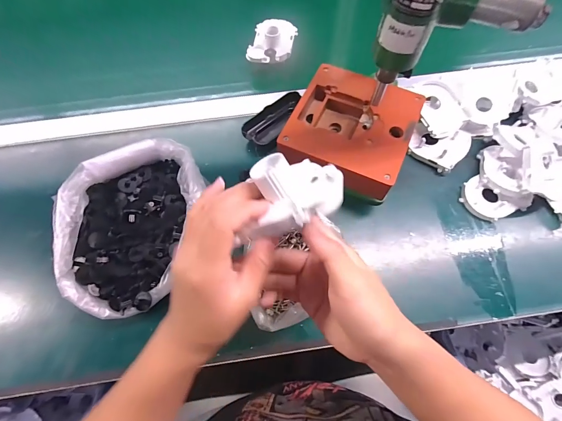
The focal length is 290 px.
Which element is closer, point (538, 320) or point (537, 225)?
point (537, 225)

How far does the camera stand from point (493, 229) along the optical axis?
390mm

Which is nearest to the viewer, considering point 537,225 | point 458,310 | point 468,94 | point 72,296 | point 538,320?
point 72,296

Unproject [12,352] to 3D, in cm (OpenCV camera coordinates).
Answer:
(-32.0, 16.9, 35.2)

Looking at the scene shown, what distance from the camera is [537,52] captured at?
20.94 inches

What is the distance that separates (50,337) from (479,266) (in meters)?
0.55

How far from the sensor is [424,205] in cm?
40.5

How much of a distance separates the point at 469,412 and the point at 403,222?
227 millimetres

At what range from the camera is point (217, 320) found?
0.20 metres

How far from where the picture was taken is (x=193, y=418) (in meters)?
0.45

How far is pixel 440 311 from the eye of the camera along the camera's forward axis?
35.3 cm

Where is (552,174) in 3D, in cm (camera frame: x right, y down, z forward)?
(34.8, -4.7, 37.8)

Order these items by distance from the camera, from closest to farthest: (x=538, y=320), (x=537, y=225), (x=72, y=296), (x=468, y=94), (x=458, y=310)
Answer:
(x=72, y=296)
(x=458, y=310)
(x=537, y=225)
(x=468, y=94)
(x=538, y=320)

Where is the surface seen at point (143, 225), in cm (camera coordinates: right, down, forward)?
(-16.3, 1.8, 35.2)

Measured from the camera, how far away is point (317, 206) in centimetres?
17.7

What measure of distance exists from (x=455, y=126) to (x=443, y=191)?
9.3 cm

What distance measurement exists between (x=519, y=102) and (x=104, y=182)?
57.8cm

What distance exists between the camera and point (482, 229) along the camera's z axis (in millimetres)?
390

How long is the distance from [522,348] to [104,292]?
0.76 metres

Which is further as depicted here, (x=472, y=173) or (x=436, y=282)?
(x=472, y=173)

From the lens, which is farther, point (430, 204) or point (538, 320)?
point (538, 320)

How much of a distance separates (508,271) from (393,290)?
145mm

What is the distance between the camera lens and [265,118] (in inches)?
17.60
